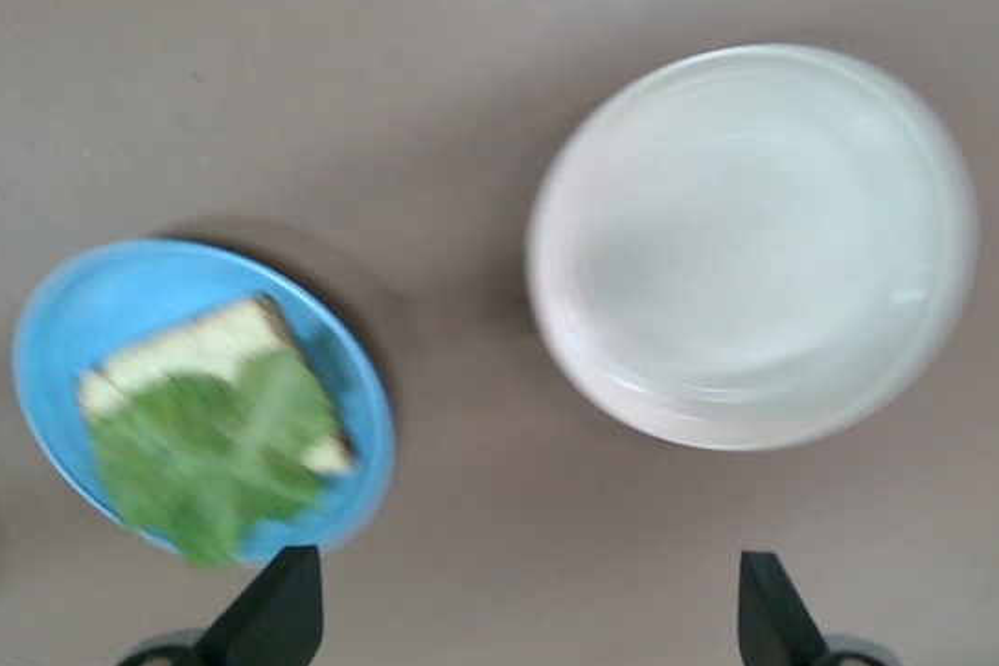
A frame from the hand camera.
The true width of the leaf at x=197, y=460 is 9.4 cm.
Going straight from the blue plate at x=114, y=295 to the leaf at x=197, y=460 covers 9.7 cm.
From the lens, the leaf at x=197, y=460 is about 38.3 cm away.
